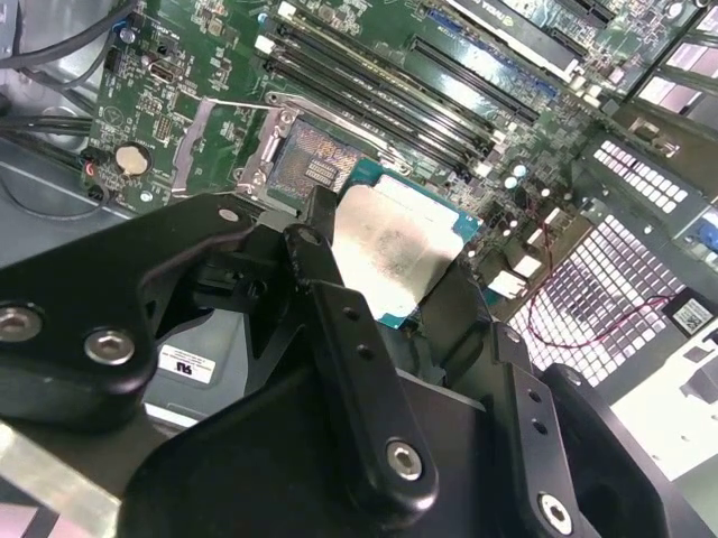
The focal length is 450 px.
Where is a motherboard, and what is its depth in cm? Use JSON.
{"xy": [255, 100], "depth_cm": 27.5}
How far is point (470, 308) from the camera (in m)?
0.131
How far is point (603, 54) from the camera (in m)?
0.258
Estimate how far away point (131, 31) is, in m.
0.253
